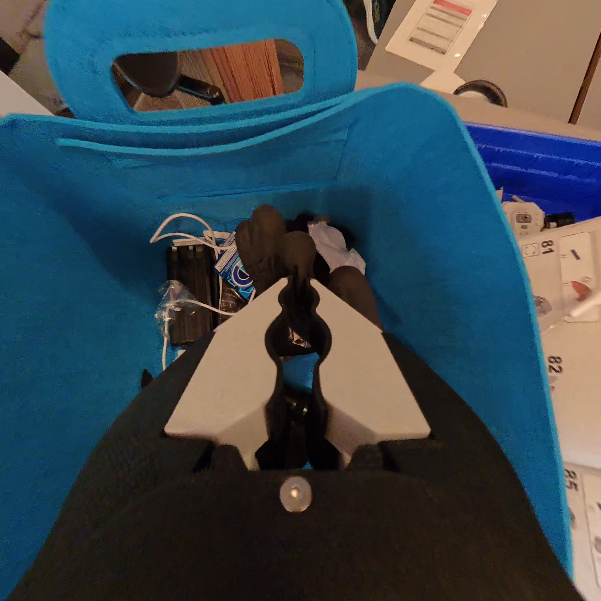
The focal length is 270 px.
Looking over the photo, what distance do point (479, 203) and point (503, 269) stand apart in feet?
0.149

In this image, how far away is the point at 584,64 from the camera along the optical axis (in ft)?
2.543

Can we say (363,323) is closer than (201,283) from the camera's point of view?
Yes

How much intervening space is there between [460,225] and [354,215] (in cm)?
17.4

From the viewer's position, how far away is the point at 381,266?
346 millimetres

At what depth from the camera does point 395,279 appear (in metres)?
0.317

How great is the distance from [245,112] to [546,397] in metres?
0.252

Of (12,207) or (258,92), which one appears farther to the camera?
(258,92)

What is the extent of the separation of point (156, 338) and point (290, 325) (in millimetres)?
299

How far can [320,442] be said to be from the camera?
11.65 inches

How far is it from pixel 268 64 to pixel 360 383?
2.359 feet

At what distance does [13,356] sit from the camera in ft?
0.681

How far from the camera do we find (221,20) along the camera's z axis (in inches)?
5.67

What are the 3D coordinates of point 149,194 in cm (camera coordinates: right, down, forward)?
(-15.0, -10.4, 27.1)

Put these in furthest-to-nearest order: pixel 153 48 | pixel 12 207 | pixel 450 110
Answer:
pixel 12 207 → pixel 450 110 → pixel 153 48

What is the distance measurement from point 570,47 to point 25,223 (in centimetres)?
130.2

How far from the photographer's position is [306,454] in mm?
375

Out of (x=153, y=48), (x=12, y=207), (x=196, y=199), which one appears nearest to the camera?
(x=153, y=48)

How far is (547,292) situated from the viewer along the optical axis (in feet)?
0.711

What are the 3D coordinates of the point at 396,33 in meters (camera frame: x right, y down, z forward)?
(0.291, -0.815, 0.853)

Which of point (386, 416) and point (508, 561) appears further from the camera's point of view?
point (386, 416)

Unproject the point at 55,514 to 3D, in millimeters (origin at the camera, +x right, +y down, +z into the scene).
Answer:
(-204, 178, 222)

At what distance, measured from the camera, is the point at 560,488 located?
0.478ft
